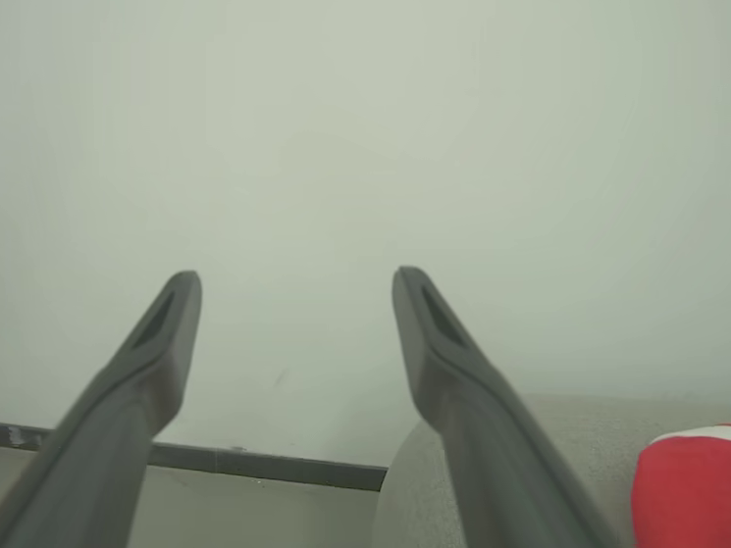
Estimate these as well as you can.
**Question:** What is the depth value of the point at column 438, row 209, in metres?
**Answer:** 0.669 metres, roughly.

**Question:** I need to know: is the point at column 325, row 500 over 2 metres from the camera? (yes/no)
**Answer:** No.

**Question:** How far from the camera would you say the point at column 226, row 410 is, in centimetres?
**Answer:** About 77.2 centimetres from the camera.

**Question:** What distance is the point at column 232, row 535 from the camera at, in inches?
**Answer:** Looks like 27.2 inches.

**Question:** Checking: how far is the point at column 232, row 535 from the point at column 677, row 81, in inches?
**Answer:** My estimate is 32.5 inches.

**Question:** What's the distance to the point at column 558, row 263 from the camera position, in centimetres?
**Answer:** 70.1 centimetres, roughly.

